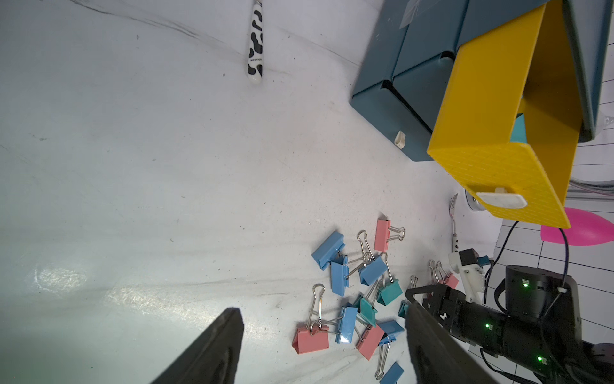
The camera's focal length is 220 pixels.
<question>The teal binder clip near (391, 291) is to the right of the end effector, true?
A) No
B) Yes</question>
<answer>B)</answer>
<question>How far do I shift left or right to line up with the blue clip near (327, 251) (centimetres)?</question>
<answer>right: 1.4 centimetres</answer>
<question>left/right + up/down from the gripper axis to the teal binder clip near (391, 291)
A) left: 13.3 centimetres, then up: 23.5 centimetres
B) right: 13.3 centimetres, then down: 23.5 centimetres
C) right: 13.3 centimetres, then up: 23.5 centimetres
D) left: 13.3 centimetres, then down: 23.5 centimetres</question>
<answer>B)</answer>
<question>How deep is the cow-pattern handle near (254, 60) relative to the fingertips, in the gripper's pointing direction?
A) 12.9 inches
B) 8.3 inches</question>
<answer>B)</answer>
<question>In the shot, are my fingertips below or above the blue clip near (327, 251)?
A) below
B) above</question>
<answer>A)</answer>
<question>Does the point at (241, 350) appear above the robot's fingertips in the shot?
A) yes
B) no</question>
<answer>B)</answer>
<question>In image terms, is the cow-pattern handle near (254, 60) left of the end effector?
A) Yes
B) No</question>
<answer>A)</answer>
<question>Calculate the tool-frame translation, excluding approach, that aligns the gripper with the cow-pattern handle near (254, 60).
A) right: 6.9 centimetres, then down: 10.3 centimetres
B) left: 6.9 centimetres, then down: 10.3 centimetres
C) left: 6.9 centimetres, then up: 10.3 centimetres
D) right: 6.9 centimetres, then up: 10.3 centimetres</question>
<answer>C)</answer>
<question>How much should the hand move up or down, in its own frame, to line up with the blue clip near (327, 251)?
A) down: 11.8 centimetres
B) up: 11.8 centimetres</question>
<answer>A)</answer>
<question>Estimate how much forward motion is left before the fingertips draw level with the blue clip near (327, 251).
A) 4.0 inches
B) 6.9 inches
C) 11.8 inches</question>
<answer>B)</answer>
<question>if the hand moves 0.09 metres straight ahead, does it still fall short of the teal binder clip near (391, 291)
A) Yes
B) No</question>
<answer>A)</answer>
